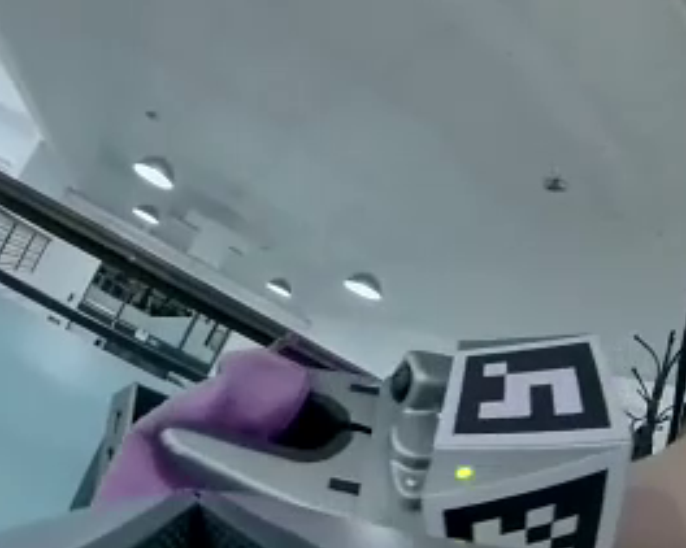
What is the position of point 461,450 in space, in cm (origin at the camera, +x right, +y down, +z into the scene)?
(4.2, 5.8, 13.1)

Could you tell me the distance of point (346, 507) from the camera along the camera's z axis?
0.484 ft

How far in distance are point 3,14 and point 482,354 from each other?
12.191ft

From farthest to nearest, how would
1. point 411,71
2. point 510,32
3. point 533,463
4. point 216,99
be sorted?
point 216,99 → point 411,71 → point 510,32 → point 533,463

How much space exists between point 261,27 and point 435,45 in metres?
1.40

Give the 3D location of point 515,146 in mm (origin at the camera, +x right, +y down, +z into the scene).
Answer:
(1580, -1115, 3564)

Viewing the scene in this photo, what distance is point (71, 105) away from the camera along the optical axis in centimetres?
389.1

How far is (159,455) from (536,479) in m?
0.15

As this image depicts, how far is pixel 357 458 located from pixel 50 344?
64.9 centimetres

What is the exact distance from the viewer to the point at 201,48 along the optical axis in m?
3.20

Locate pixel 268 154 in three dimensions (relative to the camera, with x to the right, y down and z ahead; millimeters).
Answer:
(-808, -1402, 4448)

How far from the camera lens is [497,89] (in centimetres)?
313.7

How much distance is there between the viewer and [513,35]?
2699 mm

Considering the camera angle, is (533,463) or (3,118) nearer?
(533,463)

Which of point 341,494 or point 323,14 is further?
point 323,14

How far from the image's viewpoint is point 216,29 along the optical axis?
9.904ft

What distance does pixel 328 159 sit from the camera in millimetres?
4330

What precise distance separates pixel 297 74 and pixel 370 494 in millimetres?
3787

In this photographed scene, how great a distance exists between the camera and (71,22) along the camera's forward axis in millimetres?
2636

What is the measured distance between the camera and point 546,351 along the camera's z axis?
0.552 ft

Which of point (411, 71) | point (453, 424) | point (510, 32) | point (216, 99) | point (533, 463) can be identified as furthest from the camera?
point (216, 99)

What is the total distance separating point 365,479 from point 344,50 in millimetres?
3546

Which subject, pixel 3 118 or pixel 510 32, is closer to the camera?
pixel 510 32
